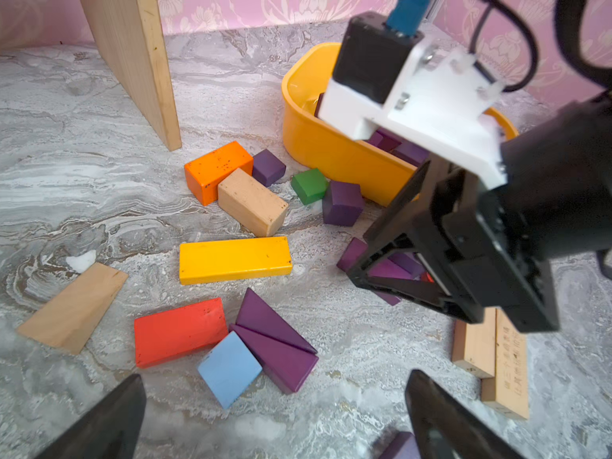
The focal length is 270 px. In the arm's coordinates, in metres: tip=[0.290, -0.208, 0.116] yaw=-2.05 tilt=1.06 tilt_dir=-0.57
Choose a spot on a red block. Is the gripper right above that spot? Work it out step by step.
Red block: at (173, 333)
Going straight down, the gripper lands at: (250, 401)
Offset right in the image ≈ -0.056 m
Offset up in the image ≈ 0.037 m
Image right, in the arm's axes = (cos(yaw), sin(yaw)) = (cos(-2.05), sin(-2.05)) = (-0.461, -0.887)
Image up, in the arm's axes = (-sin(yaw), cos(yaw)) = (0.887, -0.461)
Move = offset right × image right + offset up × image up = -0.056 × (-0.461, -0.887) + 0.037 × (0.887, -0.461) = (0.059, 0.033) m
Goal = tip + move = (0.290, -0.208) + (0.059, 0.033) = (0.349, -0.175) m
Distance to move = √(0.059² + 0.033²) = 0.068 m
Lined up (within 0.02 m)? 0.068 ≥ 0.02, so no
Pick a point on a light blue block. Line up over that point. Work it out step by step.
Light blue block: at (230, 368)
Going straight down, the gripper lands at: (250, 401)
Offset right in the image ≈ -0.016 m
Offset up in the image ≈ 0.015 m
Image right, in the arm's axes = (cos(yaw), sin(yaw)) = (cos(-2.05), sin(-2.05)) = (-0.461, -0.887)
Image up, in the arm's axes = (-sin(yaw), cos(yaw)) = (0.887, -0.461)
Move = offset right × image right + offset up × image up = -0.016 × (-0.461, -0.887) + 0.015 × (0.887, -0.461) = (0.021, 0.007) m
Goal = tip + move = (0.290, -0.208) + (0.021, 0.007) = (0.311, -0.201) m
Distance to move = √(0.021² + 0.007²) = 0.022 m
Already lined up (within 0.02 m)? 0.022 ≥ 0.02, so no
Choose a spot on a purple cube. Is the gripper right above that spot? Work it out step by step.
Purple cube: at (344, 201)
Going straight down, the gripper lands at: (250, 401)
Offset right in the image ≈ 0.076 m
Offset up in the image ≈ 0.149 m
Image right, in the arm's axes = (cos(yaw), sin(yaw)) = (cos(-2.05), sin(-2.05)) = (-0.461, -0.887)
Image up, in the arm's axes = (-sin(yaw), cos(yaw)) = (0.887, -0.461)
Move = offset right × image right + offset up × image up = 0.076 × (-0.461, -0.887) + 0.149 × (0.887, -0.461) = (0.097, -0.136) m
Goal = tip + move = (0.290, -0.208) + (0.097, -0.136) = (0.387, -0.344) m
Distance to move = √(0.097² + (-0.136)²) = 0.167 m
Lined up (within 0.02 m)? 0.167 ≥ 0.02, so no
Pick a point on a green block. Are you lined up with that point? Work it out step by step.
Green block: at (309, 182)
Going straight down, the gripper lands at: (250, 401)
Offset right in the image ≈ 0.050 m
Offset up in the image ≈ 0.181 m
Image right, in the arm's axes = (cos(yaw), sin(yaw)) = (cos(-2.05), sin(-2.05)) = (-0.461, -0.887)
Image up, in the arm's axes = (-sin(yaw), cos(yaw)) = (0.887, -0.461)
Move = offset right × image right + offset up × image up = 0.050 × (-0.461, -0.887) + 0.181 × (0.887, -0.461) = (0.137, -0.128) m
Goal = tip + move = (0.290, -0.208) + (0.137, -0.128) = (0.427, -0.336) m
Distance to move = √(0.137² + (-0.128)²) = 0.187 m
Lined up (within 0.02 m)? 0.187 ≥ 0.02, so no
